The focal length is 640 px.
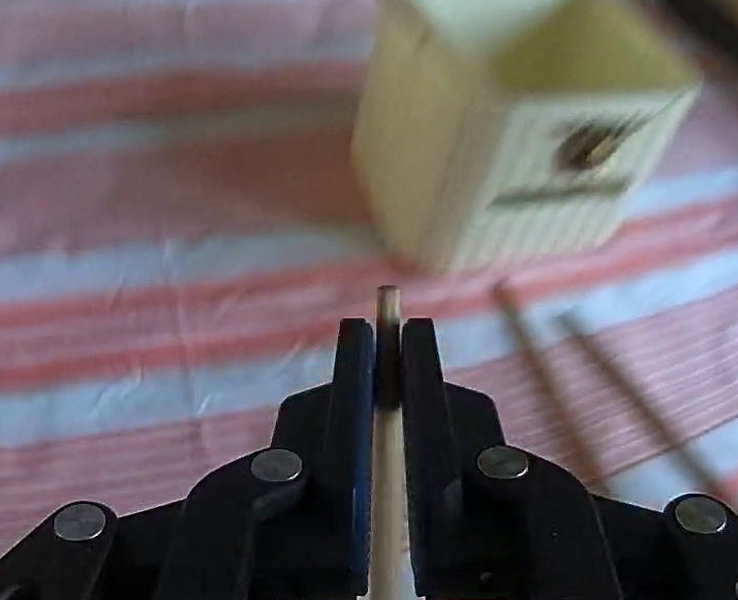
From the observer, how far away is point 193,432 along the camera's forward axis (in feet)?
0.919

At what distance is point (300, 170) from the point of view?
39.0cm

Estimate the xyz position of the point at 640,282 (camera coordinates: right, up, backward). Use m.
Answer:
(0.172, 0.006, -0.382)

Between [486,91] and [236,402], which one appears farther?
[236,402]

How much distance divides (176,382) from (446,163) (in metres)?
0.165

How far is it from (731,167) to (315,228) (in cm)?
36.0

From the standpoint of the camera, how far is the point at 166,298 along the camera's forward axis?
1.043 ft

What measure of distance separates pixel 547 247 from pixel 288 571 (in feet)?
1.077

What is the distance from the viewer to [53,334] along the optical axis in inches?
11.48

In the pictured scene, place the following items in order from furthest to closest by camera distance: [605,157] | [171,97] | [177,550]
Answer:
[171,97], [605,157], [177,550]

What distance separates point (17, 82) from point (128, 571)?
43.7 cm

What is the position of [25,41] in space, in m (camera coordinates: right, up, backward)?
(-0.274, 0.190, -0.419)

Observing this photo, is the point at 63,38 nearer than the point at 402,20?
No

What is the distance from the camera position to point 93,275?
0.316m

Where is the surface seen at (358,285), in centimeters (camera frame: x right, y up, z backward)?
(-0.6, 0.8, -34.6)

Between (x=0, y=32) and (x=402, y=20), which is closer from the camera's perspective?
(x=402, y=20)

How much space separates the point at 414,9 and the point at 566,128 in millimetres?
97

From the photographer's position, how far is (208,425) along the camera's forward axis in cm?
28.4

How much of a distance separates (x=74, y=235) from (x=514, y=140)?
0.784 feet

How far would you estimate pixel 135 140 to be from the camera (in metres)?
0.380

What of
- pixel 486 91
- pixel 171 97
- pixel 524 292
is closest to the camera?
pixel 486 91

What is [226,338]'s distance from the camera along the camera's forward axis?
12.28 inches

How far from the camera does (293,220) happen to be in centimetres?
36.4
